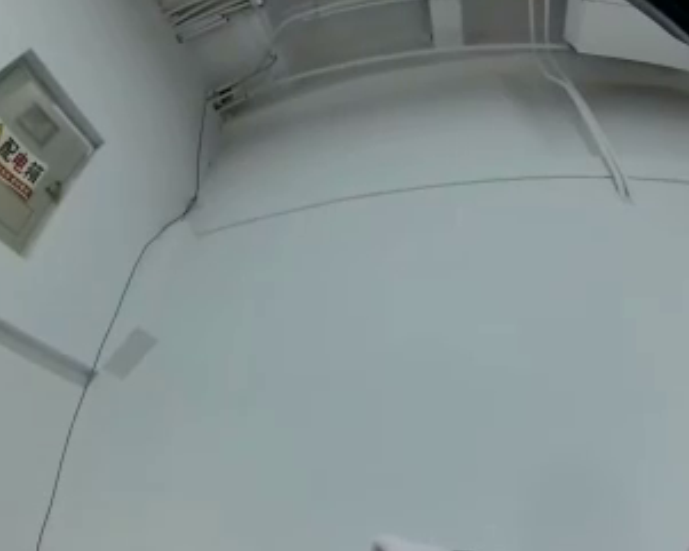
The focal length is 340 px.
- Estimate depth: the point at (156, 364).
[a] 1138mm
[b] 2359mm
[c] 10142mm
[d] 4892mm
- a
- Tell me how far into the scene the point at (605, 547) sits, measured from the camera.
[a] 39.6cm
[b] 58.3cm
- a
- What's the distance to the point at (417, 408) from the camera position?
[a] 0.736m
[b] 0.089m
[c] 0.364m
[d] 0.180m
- a
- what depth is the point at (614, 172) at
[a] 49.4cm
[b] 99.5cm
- b
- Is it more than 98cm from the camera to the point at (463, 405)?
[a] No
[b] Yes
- a
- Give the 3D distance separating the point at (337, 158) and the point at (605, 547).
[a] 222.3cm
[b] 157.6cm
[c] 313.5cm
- b
